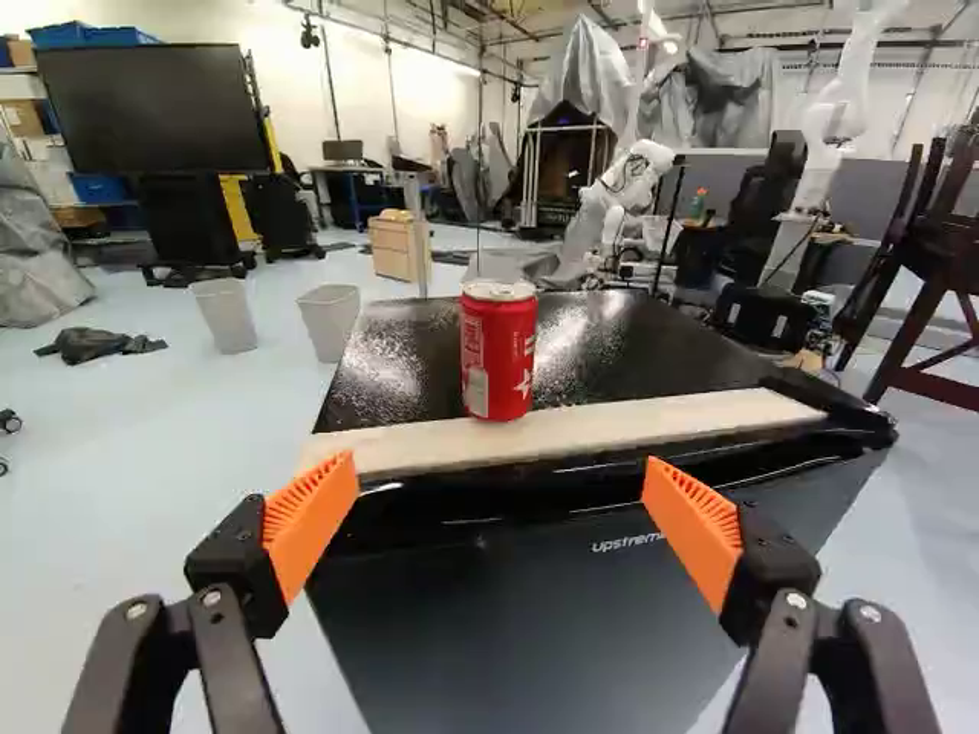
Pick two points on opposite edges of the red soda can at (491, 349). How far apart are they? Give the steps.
Real size ≈ 5.5 cm
Opposite edges: (461, 349), (534, 349)
Size in the image = 534 − 461 = 73 px
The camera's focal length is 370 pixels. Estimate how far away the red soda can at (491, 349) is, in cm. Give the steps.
Depth = focal length × real size ÷ size in the image = 370 × 5.5 ÷ 73 = 27.9 cm
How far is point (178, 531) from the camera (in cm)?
109.1
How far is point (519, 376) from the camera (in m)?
0.279
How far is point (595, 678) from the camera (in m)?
0.386
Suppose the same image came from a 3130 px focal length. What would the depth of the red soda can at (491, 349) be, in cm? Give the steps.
Depth = focal length × real size ÷ size in the image = 3130 × 5.5 ÷ 73 = 235.8 cm
